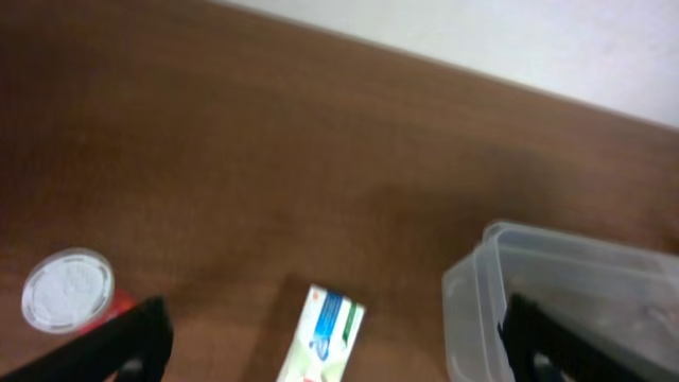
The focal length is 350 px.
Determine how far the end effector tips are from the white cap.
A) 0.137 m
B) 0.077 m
A
